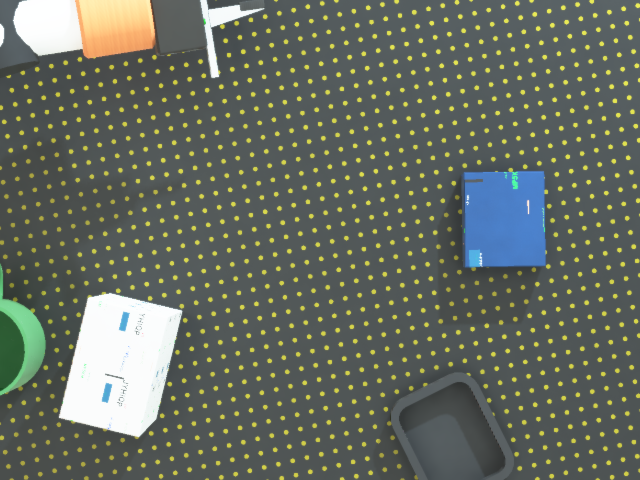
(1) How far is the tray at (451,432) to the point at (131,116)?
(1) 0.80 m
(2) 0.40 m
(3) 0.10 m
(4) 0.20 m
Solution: 2
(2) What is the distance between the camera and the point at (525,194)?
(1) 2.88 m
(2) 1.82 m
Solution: 2
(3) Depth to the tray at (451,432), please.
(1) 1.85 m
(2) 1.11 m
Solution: 1
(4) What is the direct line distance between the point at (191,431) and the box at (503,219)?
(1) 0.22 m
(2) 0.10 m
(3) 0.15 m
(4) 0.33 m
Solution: 4
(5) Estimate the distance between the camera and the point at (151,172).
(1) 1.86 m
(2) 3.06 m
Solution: 1
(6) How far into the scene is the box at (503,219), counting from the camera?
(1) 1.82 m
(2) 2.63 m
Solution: 1
